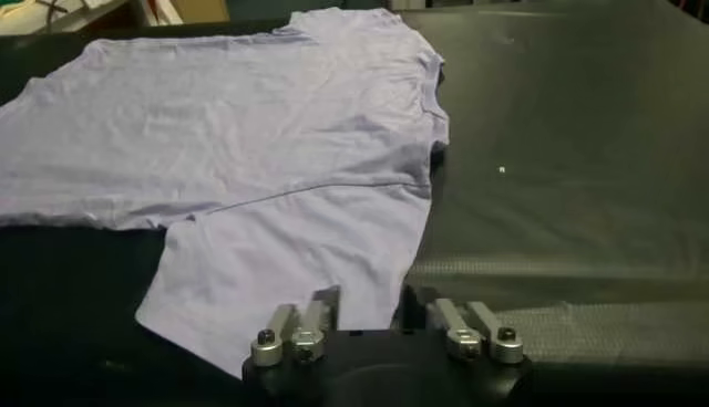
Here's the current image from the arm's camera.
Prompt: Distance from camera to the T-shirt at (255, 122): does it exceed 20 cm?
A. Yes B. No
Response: A.

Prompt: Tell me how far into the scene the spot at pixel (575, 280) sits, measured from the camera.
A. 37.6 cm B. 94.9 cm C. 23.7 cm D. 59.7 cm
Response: C.

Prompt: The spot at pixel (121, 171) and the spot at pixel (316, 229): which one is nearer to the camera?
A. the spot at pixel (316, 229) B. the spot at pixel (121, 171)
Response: A.

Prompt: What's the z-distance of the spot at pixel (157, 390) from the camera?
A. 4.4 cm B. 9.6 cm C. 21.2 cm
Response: C.

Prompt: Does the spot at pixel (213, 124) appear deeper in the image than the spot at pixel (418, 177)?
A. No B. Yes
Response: B.

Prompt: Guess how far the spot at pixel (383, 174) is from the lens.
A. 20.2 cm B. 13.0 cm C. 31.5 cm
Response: C.

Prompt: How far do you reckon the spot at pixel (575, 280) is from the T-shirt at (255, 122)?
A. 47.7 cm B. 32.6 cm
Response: B.

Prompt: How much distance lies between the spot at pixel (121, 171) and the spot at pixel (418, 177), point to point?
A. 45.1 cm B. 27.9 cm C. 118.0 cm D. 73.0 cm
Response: B.

